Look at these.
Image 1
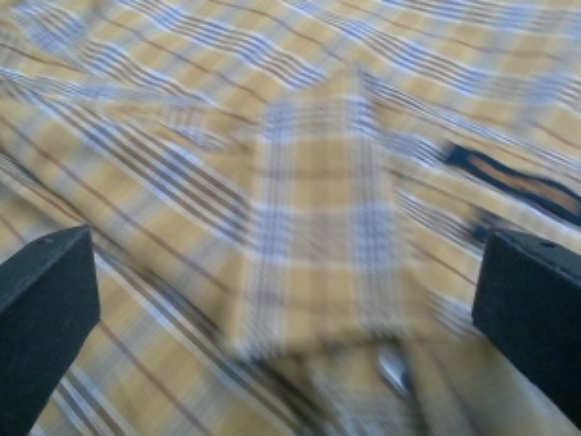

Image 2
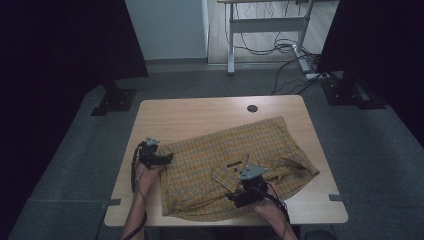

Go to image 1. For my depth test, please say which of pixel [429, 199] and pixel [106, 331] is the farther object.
Pixel [429, 199].
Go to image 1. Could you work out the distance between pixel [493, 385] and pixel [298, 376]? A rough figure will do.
Roughly 51 mm.
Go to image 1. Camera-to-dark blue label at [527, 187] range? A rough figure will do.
Roughly 167 mm.
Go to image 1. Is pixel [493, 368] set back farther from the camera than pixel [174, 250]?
No.
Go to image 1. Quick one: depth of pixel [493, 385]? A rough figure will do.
Roughly 104 mm.
